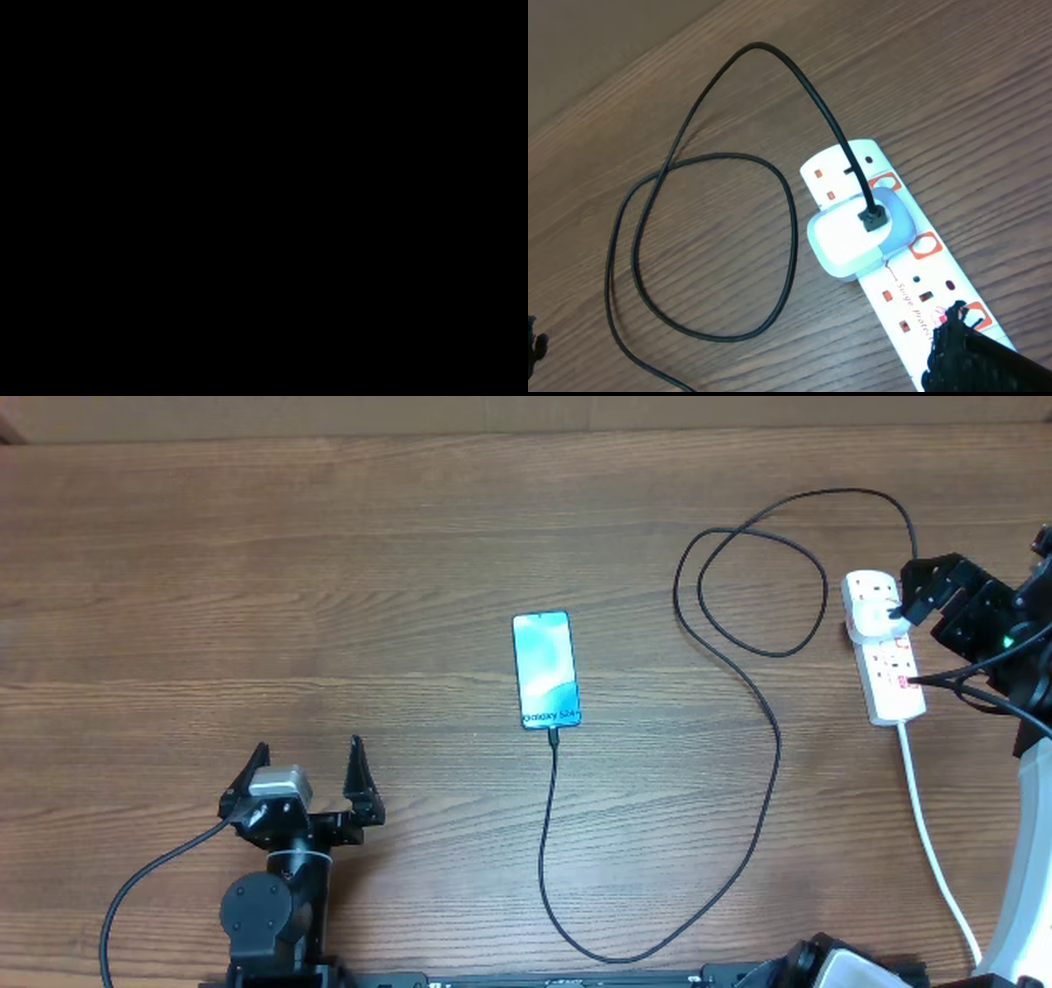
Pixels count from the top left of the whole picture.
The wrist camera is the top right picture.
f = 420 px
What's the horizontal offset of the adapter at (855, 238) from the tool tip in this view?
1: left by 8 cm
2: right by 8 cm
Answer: 2: right by 8 cm
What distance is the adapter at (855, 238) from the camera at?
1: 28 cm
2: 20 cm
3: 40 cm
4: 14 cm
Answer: 1: 28 cm
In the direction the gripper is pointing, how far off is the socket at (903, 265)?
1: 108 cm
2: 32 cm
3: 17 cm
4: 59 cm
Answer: 3: 17 cm
